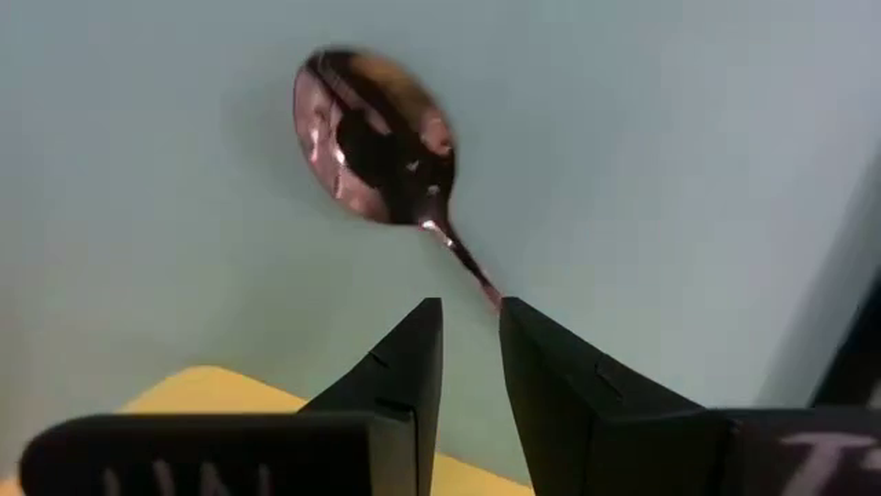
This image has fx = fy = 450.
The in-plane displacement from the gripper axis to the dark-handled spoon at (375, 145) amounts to 3 centimeters left and 4 centimeters up.
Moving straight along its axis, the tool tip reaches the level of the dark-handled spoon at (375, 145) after 4 centimeters.
